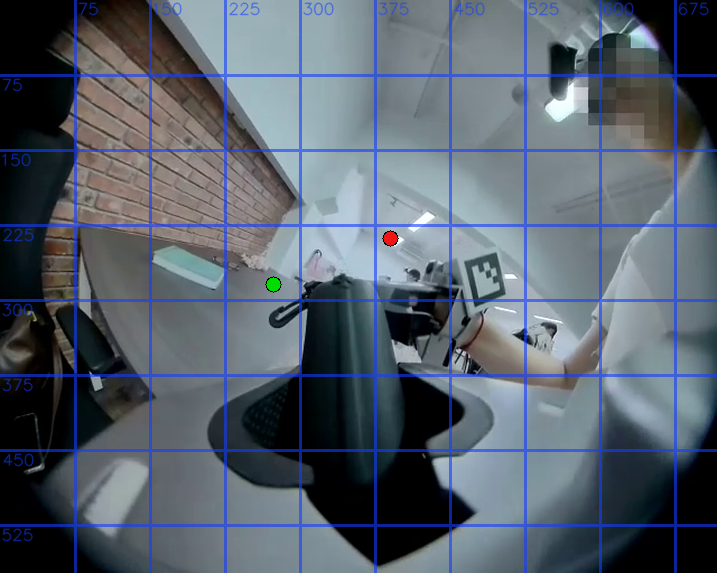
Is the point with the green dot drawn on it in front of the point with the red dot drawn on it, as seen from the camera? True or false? true
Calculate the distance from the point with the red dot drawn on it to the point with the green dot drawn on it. approximately 5648 mm
